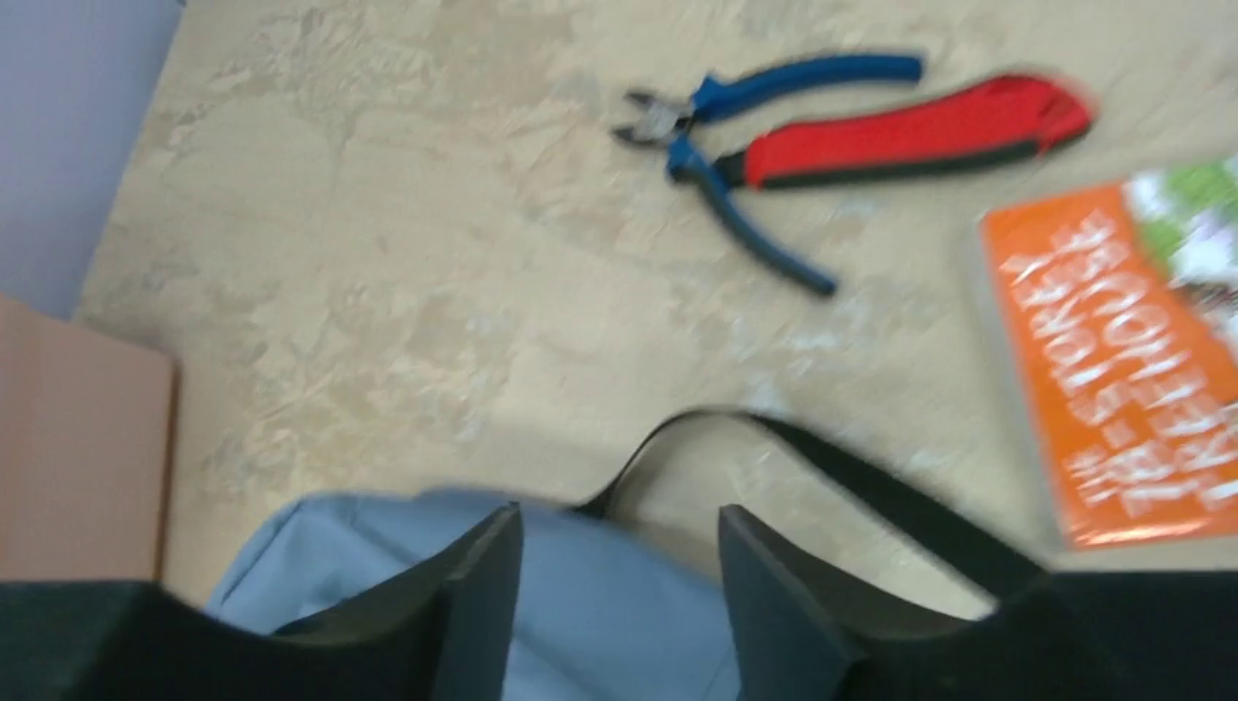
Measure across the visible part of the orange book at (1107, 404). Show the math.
Real size ≈ 13.4 cm
Edge pixels: (1107, 186), (1107, 544)
Size in pixels = 544 - 186 = 358 px
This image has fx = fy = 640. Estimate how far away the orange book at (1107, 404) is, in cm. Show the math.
Distance = focal length * real size / size in pixels = 640 * 13.4 / 358 = 24.0 cm
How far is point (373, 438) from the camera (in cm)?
36.7
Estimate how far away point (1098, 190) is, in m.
0.24
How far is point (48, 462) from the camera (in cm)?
34.1
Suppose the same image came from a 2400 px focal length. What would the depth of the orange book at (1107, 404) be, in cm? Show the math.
Distance = focal length * real size / size in pixels = 2400 * 13.4 / 358 = 89.8 cm
